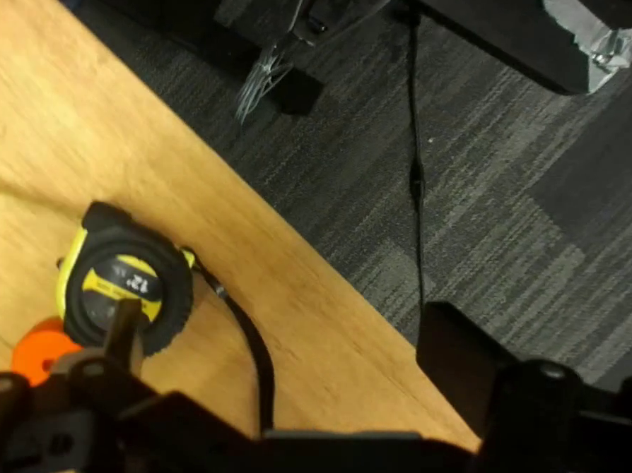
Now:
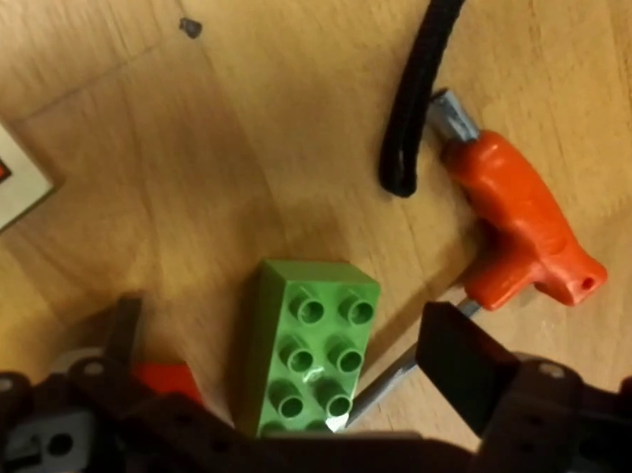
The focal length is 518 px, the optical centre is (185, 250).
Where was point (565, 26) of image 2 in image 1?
[348, 383]
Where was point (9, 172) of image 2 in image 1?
out of view
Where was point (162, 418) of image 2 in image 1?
on the gripper
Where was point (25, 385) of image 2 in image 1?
on the gripper
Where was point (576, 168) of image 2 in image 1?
hidden
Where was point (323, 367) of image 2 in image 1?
out of view
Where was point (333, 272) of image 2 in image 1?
out of view
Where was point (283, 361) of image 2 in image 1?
out of view
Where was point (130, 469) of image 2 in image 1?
on the gripper
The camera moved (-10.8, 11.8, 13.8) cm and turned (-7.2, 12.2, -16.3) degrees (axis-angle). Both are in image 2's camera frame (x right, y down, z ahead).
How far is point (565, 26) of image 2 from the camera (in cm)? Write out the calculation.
Match in image 1: (348, 383)
Lens distortion: small
Without the rotation = (348, 383) rotated by (7.2, -12.2, 16.3) degrees = (200, 335)
Disparity in x = 200 - 565 = -365 px
Pixels from centre = 200 - 185 = 15 px
Depth = (focal length * move right - pixels from centre * move ahead) / disparity = (518 * (-10.8) - 15 * 13.8) / (-365) = (-5594.4 - 207) / (-365) = -5801.4 / (-365) = 15.9 cm
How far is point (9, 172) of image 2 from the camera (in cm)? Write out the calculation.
Match in image 1: out of view, so can't triangulate
Estimated depth ~ 12.9 cm
